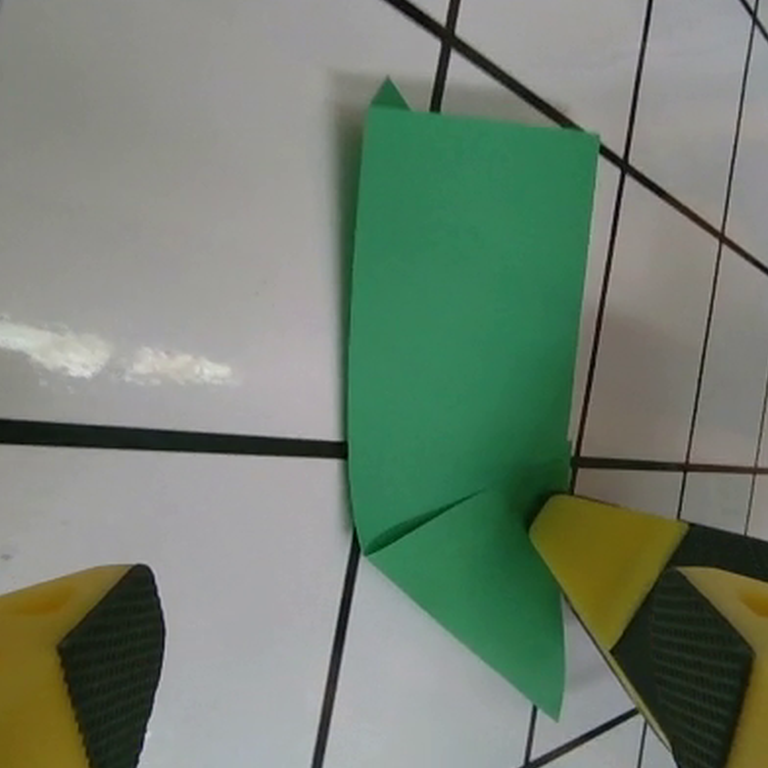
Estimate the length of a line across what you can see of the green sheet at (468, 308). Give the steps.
Real span ≈ 13.1 cm
Opposite edges: (448, 626), (480, 120)
Span in the image = √((480 - 448)² + (626 - 120)²) = 507 px
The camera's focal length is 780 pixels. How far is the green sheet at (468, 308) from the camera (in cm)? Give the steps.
Depth = focal length × real span / span in the image = 780 × 13.1 / 507 = 20.2 cm
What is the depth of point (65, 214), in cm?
12.1
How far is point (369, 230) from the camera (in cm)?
16.9
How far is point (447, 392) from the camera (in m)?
0.195
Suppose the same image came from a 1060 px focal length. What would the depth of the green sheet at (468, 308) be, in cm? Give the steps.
Depth = focal length × real span / span in the image = 1060 × 13.1 / 507 = 27.4 cm
